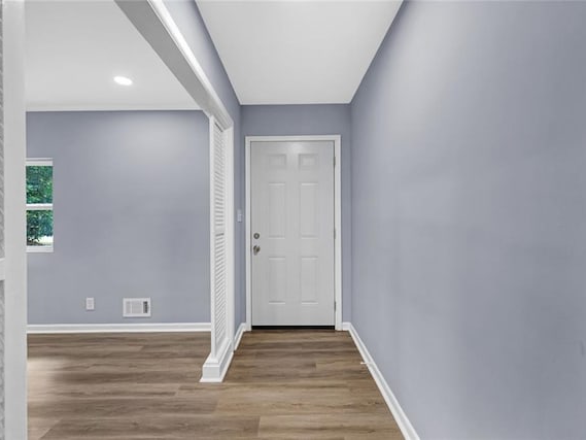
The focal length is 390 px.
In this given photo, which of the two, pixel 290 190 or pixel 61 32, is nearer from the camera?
pixel 61 32

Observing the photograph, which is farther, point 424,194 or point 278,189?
point 278,189

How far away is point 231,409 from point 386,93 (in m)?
2.31

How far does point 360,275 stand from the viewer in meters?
3.69

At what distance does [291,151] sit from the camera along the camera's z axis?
426cm

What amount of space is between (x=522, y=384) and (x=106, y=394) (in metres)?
2.66

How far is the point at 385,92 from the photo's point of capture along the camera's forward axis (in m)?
2.65

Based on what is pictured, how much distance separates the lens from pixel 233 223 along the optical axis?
352cm

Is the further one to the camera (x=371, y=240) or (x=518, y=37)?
(x=371, y=240)

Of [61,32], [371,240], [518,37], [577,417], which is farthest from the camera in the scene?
[371,240]

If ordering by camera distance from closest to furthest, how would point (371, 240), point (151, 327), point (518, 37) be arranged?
point (518, 37), point (371, 240), point (151, 327)

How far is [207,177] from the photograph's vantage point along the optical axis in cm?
426

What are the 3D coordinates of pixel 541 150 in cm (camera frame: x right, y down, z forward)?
(64, -18, 100)

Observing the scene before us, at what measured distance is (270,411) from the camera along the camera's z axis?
2.45 m

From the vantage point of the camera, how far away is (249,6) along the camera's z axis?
2.25m

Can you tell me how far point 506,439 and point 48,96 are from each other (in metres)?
4.46

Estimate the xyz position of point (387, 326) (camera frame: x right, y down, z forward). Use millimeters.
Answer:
(642, 719, 2634)

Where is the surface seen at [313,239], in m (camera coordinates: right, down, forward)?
(0.23, 0.22, 4.28)

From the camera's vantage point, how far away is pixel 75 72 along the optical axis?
3250mm

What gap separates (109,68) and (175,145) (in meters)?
1.18

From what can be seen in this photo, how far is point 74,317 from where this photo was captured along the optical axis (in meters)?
4.25

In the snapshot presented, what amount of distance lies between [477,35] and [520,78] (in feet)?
1.14

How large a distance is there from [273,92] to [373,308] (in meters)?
2.22
